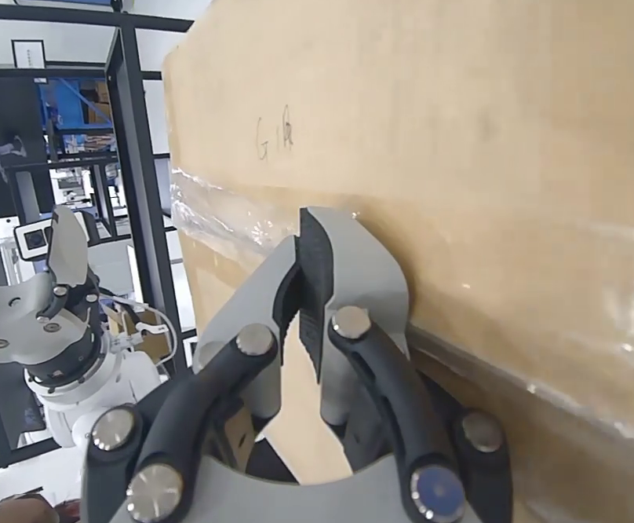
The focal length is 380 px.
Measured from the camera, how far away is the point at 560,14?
0.06m

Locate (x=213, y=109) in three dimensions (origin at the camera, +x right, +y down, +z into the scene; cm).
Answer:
(-5.6, -7.9, 19.1)

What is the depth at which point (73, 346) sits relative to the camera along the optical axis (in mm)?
314

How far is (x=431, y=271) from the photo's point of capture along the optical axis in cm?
9.6

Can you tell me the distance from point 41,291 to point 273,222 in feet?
0.74

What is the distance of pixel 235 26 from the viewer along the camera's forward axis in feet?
0.49

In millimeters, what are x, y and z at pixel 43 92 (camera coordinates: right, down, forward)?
(-1890, -1136, 2386)

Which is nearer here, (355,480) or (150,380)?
(355,480)

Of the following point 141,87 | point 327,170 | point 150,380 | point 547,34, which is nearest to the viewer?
point 547,34

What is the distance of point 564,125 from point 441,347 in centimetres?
6.0

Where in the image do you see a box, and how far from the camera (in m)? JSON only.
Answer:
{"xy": [530, 37], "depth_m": 0.062}

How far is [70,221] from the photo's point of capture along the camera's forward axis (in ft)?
0.88

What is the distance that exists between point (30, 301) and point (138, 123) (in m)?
0.50

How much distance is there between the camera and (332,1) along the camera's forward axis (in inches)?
3.86

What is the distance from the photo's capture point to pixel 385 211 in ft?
0.35

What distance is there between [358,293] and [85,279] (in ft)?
0.88

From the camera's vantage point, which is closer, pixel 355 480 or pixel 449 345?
pixel 355 480

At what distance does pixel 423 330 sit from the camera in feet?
0.34
